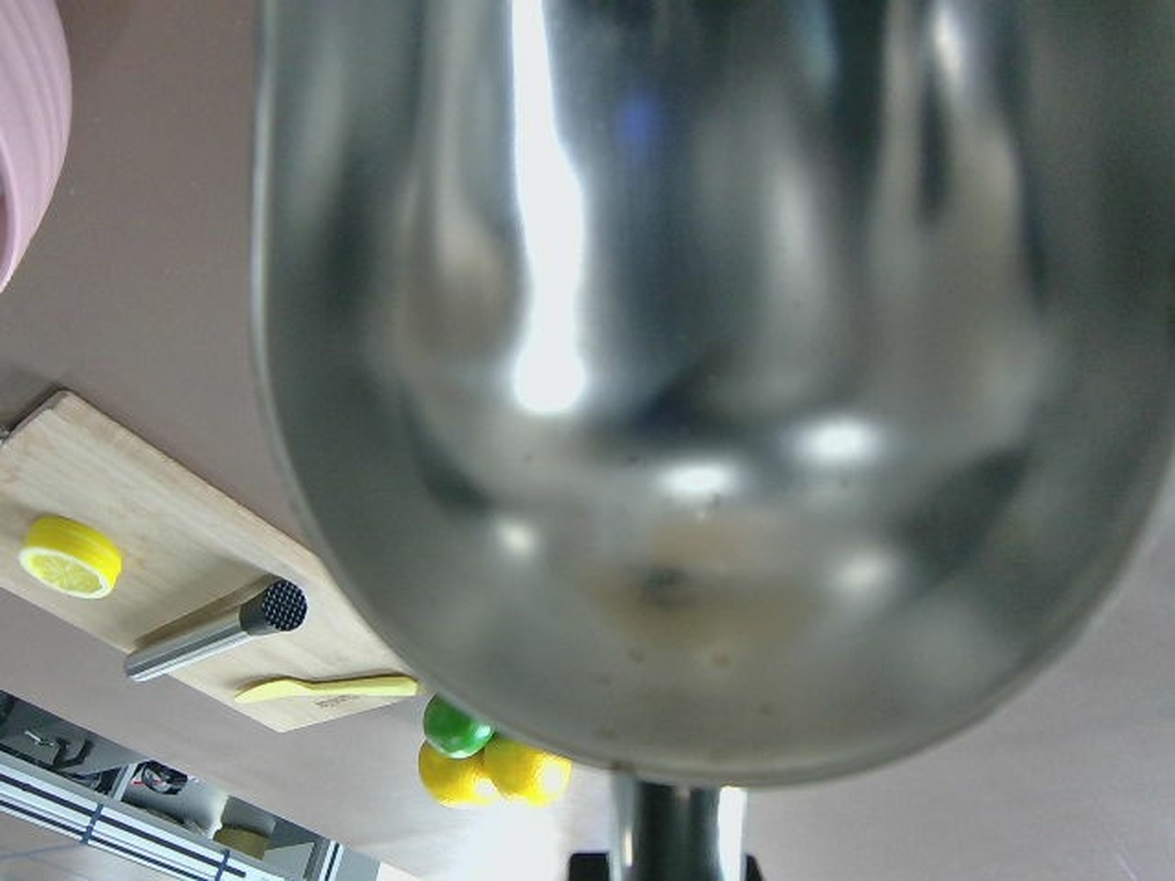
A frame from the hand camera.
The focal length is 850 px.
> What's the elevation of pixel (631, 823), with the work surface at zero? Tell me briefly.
Its height is 25.2 cm.
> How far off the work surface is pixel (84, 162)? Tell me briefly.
It's 0.0 cm up.
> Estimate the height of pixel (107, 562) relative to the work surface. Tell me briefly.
It's 2.9 cm up.
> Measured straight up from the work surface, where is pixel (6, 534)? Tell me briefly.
It's 1.8 cm up.
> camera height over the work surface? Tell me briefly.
The camera is at 29.1 cm.
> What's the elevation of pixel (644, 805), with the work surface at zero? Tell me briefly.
Its height is 25.1 cm.
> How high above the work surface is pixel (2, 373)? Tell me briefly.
It's 0.0 cm up.
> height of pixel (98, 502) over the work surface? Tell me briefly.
Its height is 1.7 cm.
